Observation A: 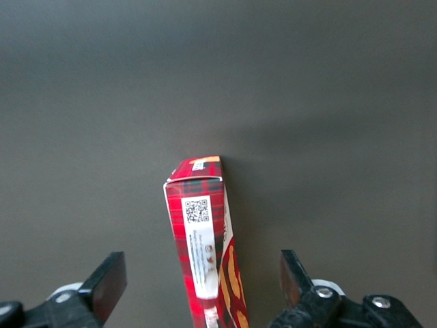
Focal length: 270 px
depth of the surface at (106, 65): 27.3 centimeters
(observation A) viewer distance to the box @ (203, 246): 18.8 centimeters
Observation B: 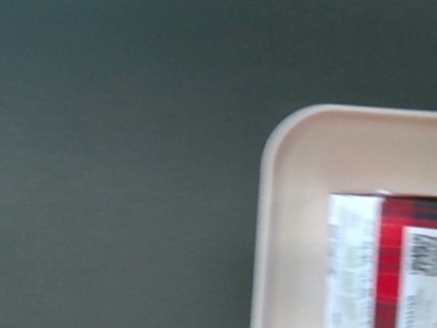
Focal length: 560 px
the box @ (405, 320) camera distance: 21.5 centimeters
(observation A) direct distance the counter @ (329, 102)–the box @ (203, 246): 19.7 centimeters
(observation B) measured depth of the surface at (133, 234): 30.9 centimeters
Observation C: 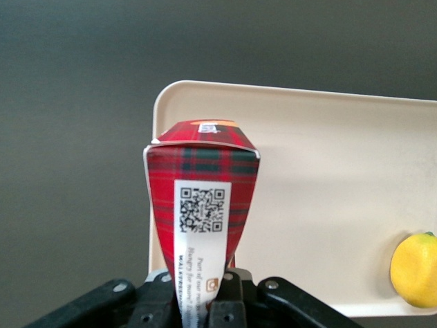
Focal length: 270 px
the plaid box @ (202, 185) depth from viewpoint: 9.0 centimeters
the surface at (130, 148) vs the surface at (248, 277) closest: The surface at (248, 277)
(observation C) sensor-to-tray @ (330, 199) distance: 30.9 centimeters
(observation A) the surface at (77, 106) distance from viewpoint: 27.9 centimeters
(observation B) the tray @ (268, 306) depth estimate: 30.2 centimeters
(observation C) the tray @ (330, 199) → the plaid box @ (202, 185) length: 25.9 centimeters
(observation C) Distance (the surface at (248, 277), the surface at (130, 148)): 21.5 centimeters
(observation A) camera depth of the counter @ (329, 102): 27.7 centimeters
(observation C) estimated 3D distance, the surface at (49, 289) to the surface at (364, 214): 36.8 centimeters
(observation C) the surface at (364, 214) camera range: 31.4 centimeters
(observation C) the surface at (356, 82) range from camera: 31.6 centimeters
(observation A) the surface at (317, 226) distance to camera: 30.0 centimeters
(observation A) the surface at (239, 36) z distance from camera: 26.7 centimeters
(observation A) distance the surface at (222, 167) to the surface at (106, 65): 16.1 centimeters
